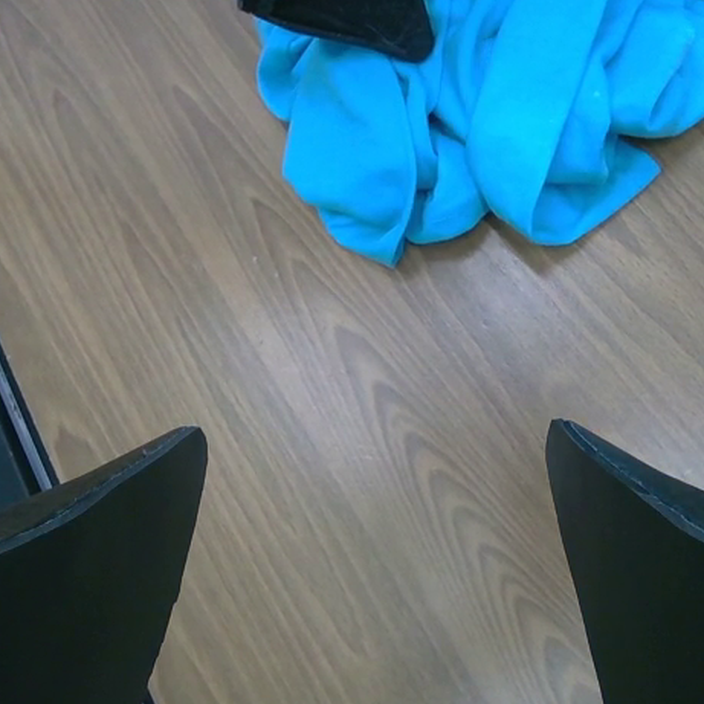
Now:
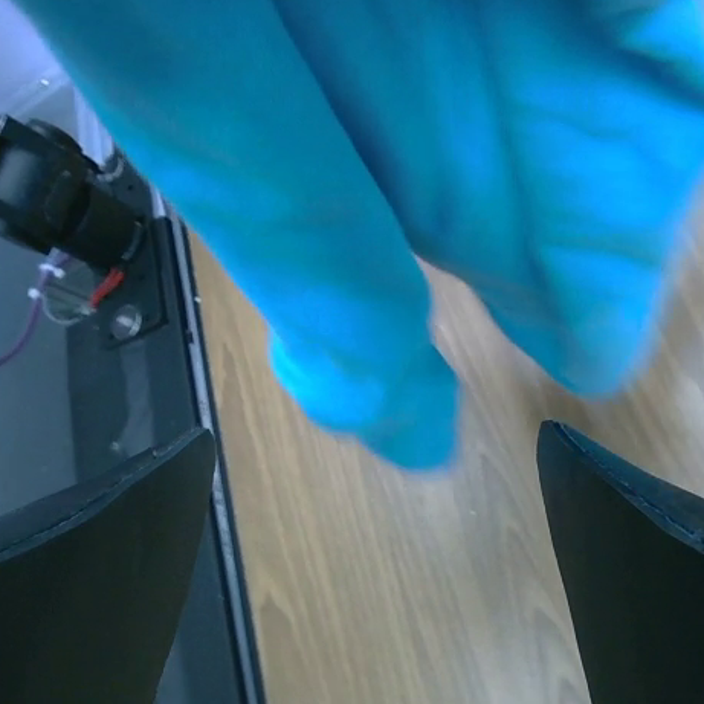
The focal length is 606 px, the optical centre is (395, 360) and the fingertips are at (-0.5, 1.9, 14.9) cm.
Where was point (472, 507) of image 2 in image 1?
[253, 253]
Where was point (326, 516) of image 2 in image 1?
[105, 322]
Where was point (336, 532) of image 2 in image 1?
[119, 332]
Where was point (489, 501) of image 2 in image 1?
[268, 241]
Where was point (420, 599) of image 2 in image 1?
[220, 365]
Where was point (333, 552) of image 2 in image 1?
[120, 353]
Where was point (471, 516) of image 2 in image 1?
[253, 263]
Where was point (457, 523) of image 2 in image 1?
[239, 272]
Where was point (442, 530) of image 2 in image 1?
[224, 282]
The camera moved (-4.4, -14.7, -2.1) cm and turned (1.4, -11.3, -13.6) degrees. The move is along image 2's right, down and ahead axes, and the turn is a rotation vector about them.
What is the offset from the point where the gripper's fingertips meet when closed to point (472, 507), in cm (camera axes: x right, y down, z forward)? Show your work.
In image 1: (253, 253)
Lens distortion: small
With the camera's turn undone = (253, 253) rotated by (-1.4, 11.3, 13.6) degrees = (401, 255)
Parallax in y = 255 - 507 = -252 px
Pixels from centre = 255 - 360 = -105 px
Depth = (focal length * move down - pixels from centre * move ahead) / parallax = (606 * (-14.7) - (-105) * (-2.1)) / (-252) = (-8908.2 - 220.5) / (-252) = -9128.7 / (-252) = 36.2 cm
Right of the camera = (x - centre x) * depth / focal length = (472 - 395) * 36.2 / 606 = 4.6 cm
Down from the camera = (y - centre y) * depth / focal length = (507 - 360) * 36.2 / 606 = 8.8 cm
Offset = (right, down, depth) - fingertips = (4.6, 8.8, 36.2) - (-0.5, 1.9, 14.9) = (5.1, 6.9, 21.3) cm
Between the fingers? no
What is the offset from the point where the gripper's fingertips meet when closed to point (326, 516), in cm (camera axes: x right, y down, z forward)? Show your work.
In image 1: (105, 322)
Lens distortion: small
With the camera's turn undone = (105, 322) rotated by (-1.4, 11.3, 13.6) degrees = (254, 290)
Parallax in y = 290 - 516 = -226 px
Pixels from centre = 290 - 360 = -70 px
Depth = (focal length * move down - pixels from centre * move ahead) / parallax = (606 * (-14.7) - (-70) * (-2.1)) / (-226) = (-8908.2 - 147) / (-226) = -9055.2 / (-226) = 40.1 cm
Right of the camera = (x - centre x) * depth / focal length = (326 - 395) * 40.1 / 606 = -4.6 cm
Down from the camera = (y - centre y) * depth / focal length = (516 - 360) * 40.1 / 606 = 10.3 cm
Offset = (right, down, depth) - fingertips = (-4.6, 10.3, 40.1) - (-0.5, 1.9, 14.9) = (-4.1, 8.4, 25.2) cm
Between the fingers? no
